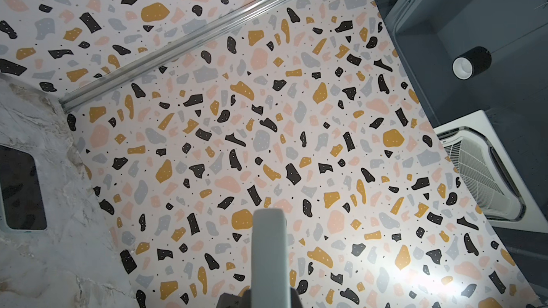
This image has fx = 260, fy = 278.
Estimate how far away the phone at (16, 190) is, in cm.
45.3
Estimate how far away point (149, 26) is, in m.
0.640
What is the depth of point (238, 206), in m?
0.730
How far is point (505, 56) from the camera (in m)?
2.312
